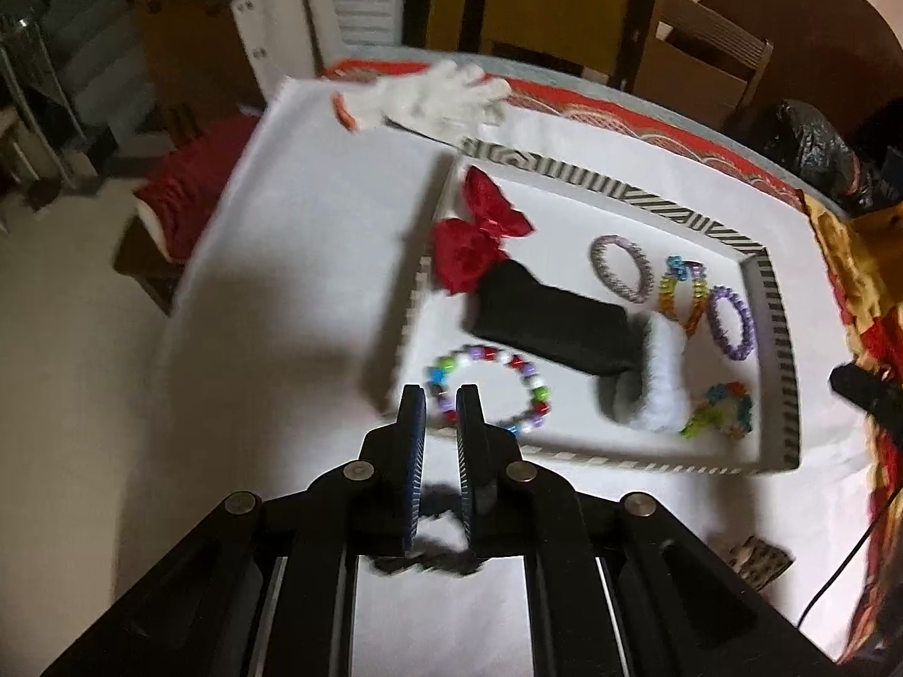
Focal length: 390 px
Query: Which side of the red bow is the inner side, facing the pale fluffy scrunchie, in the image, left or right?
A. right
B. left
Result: A. right
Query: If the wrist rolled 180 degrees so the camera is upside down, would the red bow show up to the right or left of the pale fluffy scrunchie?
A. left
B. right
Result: B. right
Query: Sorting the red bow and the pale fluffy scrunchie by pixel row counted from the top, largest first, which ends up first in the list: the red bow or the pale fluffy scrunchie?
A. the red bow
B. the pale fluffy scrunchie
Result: B. the pale fluffy scrunchie
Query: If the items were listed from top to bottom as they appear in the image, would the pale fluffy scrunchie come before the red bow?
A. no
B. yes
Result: A. no
